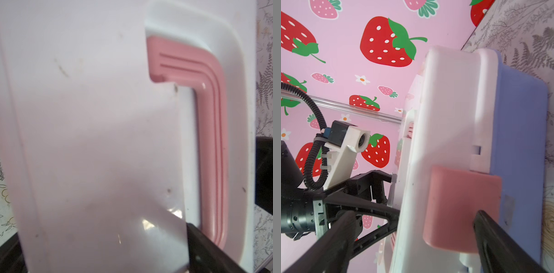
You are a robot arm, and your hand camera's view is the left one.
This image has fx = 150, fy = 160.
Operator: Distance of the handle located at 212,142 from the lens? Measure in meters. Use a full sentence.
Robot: The handle located at 212,142 lies at roughly 0.100 m from the camera.
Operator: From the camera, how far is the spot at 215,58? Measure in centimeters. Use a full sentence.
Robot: The range from the camera to the spot at 215,58 is 8.8 cm.
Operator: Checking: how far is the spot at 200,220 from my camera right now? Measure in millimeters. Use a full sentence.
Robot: Looking through the camera, the spot at 200,220 is about 109 mm away.
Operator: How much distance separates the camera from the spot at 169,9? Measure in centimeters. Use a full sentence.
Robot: Relative to the camera, the spot at 169,9 sits at a depth of 7.1 cm.
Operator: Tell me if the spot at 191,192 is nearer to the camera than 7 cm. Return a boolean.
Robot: false
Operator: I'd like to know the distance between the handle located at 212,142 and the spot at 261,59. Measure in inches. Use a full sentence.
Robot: distance from the handle located at 212,142 to the spot at 261,59 is roughly 13.3 in
